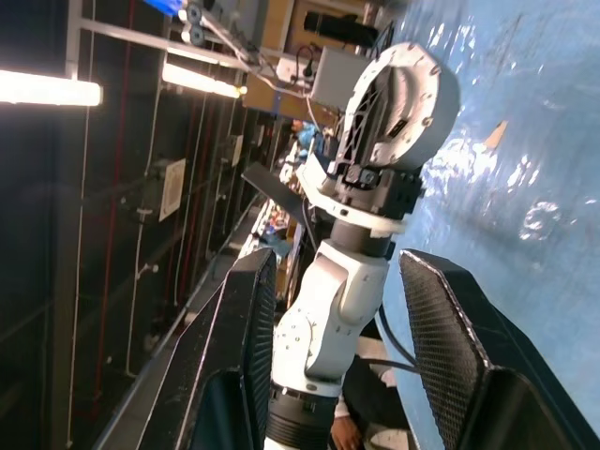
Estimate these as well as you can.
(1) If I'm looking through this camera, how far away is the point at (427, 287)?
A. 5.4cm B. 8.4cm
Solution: B
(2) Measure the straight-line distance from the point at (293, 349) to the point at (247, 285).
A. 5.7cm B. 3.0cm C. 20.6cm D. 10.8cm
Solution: C
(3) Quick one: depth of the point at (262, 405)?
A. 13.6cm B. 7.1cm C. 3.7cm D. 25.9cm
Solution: B
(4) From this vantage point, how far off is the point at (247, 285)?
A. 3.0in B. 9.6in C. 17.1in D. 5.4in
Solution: A
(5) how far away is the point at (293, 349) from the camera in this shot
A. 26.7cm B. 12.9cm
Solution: A
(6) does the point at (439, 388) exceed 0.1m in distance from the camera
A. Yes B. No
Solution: B
